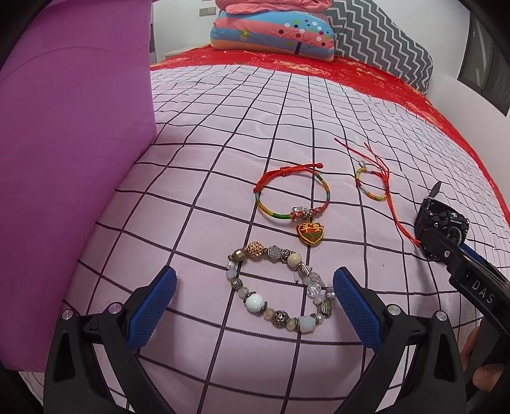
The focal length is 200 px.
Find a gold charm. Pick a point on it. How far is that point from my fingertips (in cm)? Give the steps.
Where the fingertips would meet: at (254, 263), depth ≈ 13.1 cm
Gold charm: at (310, 233), depth ≈ 14.2 cm
Ahead = object depth - fingertip depth = 14.2 - 13.1 = 1.1 cm
Right of the fingertips ≈ 4.2 cm
Down from the fingertips ≈ -1.9 cm
Straight-line distance = sqrt(ahead^2 + right^2 + down^2) = sqrt(1.1^2 + 4.2^2 + (-1.9)^2) = 4.7 cm
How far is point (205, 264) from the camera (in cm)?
12.5
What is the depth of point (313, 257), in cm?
13.5
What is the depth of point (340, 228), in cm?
15.0
